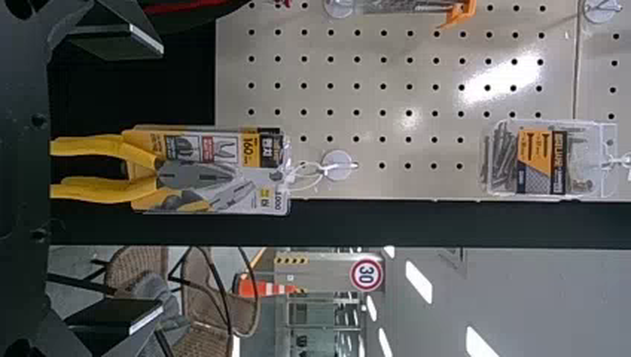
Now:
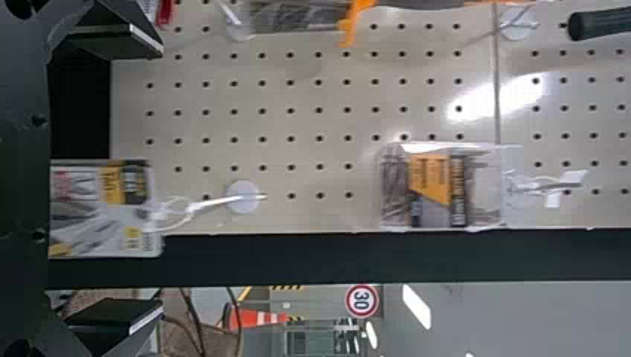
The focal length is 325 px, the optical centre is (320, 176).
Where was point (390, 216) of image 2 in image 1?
[497, 183]
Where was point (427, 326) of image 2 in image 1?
[429, 300]
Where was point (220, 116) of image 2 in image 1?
[318, 90]
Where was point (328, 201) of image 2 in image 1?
[414, 171]
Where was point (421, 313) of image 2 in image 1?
[423, 288]
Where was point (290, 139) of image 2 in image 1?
[382, 112]
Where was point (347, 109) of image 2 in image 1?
[435, 86]
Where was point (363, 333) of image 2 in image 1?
[364, 307]
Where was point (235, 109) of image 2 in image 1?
[332, 83]
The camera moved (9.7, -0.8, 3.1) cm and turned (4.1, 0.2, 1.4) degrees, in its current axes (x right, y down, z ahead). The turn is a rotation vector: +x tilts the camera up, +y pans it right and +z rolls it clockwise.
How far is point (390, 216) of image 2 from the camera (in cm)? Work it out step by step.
In image 1: (497, 183)
Lens distortion: small
Corrected for the turn = (497, 183) rotated by (-4.1, -0.2, -1.4) degrees = (497, 202)
Disparity in x = 497 - 390 = 107 px
Pixels from centre = 497 - 320 = 177 px
Depth = (focal length × move right - pixels from centre × move ahead) / disparity = (325 × 9.7 - 177 × 3.1) / 107 = (3152.5 - 548.7) / 107 = 2603.8 / 107 = 24.3 cm
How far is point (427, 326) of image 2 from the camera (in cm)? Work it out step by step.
In image 1: (429, 300)
Lens distortion: small
Corrected for the turn = (429, 300) rotated by (-4.1, -0.2, -1.4) degrees = (434, 324)
Disparity in x = 434 - 427 = 7 px, too small to triangulate
Depth ≈ 324.0 cm
